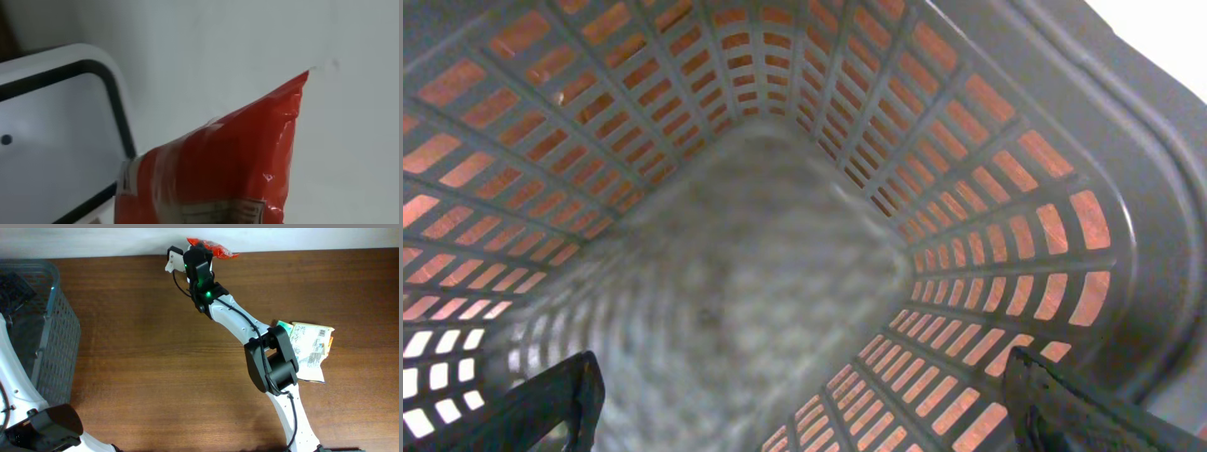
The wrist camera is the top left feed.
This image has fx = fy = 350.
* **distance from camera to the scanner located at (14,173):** 16.2 cm
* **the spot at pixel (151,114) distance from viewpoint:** 24.9 cm
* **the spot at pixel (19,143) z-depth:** 16.3 cm
